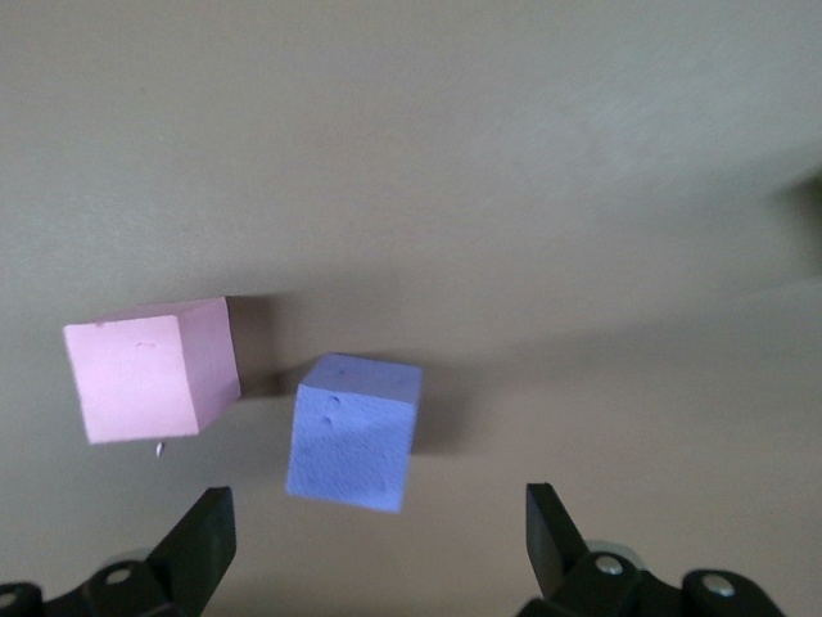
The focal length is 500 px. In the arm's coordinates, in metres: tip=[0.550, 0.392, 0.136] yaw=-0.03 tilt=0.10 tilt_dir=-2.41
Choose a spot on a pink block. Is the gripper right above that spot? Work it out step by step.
Pink block: at (152, 368)
Spot straight below the gripper: (400, 412)
Offset right in the picture ~ -0.124 m
Offset up in the picture ~ 0.017 m
Picture right, in the arm's axes = (cos(yaw), sin(yaw)) = (cos(-0.03), sin(-0.03)) = (1.000, -0.030)
Picture up, in the arm's axes = (-sin(yaw), cos(yaw)) = (0.030, 1.000)
Move = offset right * picture right + offset up * picture up = -0.124 * (1.000, -0.030) + 0.017 * (0.030, 1.000) = (-0.123, 0.021) m
New position = tip + move = (0.550, 0.392) + (-0.123, 0.021) = (0.427, 0.413) m
Distance to move = sqrt((-0.123)**2 + 0.021**2) = 0.125 m
Lined up (within 0.02 m)? 0.125 >= 0.02, so no
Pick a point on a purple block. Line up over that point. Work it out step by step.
Purple block: at (353, 433)
Spot straight below the gripper: (400, 412)
Offset right in the picture ~ -0.022 m
Offset up in the picture ~ -0.011 m
Picture right, in the arm's axes = (cos(yaw), sin(yaw)) = (cos(-0.03), sin(-0.03)) = (1.000, -0.030)
Picture up, in the arm's axes = (-sin(yaw), cos(yaw)) = (0.030, 1.000)
Move = offset right * picture right + offset up * picture up = -0.022 * (1.000, -0.030) + (-0.011) * (0.030, 1.000) = (-0.022, -0.010) m
New position = tip + move = (0.550, 0.392) + (-0.022, -0.010) = (0.528, 0.382) m
Distance to move = sqrt((-0.022)**2 + (-0.010)**2) = 0.024 m
Lined up already (within 0.02 m)? 0.024 >= 0.02, so no
